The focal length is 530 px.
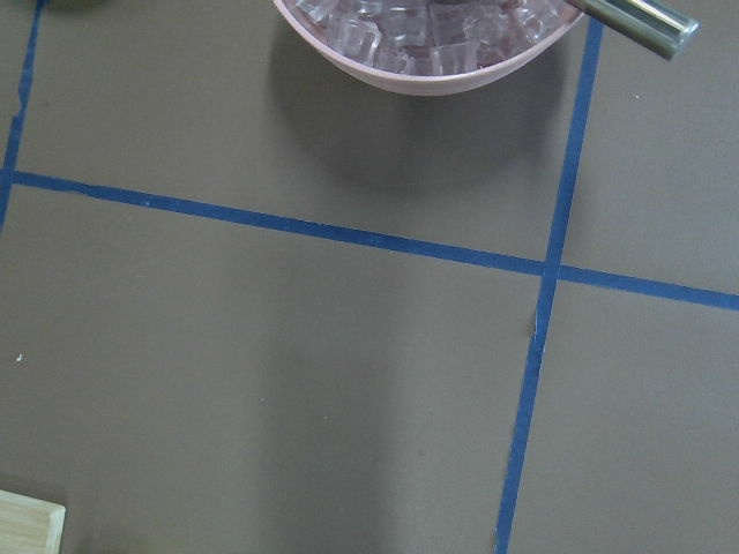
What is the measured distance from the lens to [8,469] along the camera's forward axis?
39.4 centimetres

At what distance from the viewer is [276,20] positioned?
38.4 centimetres

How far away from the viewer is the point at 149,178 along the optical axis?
39.0 centimetres

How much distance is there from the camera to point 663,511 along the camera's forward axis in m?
0.35

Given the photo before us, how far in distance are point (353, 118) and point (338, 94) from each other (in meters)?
0.02

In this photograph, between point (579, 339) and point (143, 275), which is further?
point (143, 275)

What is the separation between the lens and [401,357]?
37.0cm

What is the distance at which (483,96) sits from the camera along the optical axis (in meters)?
0.37

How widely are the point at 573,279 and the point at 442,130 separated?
0.14 m

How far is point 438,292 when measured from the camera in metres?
0.37

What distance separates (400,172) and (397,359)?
13.0cm

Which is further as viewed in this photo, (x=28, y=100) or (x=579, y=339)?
(x=28, y=100)

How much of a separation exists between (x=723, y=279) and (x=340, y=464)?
286 mm

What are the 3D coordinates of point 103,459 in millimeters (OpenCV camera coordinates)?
(-194, 134, 387)

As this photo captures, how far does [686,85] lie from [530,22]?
0.418 ft

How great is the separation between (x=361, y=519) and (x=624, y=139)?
316mm

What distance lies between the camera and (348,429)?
0.37 metres

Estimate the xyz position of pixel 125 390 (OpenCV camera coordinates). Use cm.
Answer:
(-17.8, 8.4, 38.7)

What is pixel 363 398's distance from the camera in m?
0.37

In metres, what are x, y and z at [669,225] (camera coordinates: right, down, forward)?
(0.199, -0.033, 0.356)
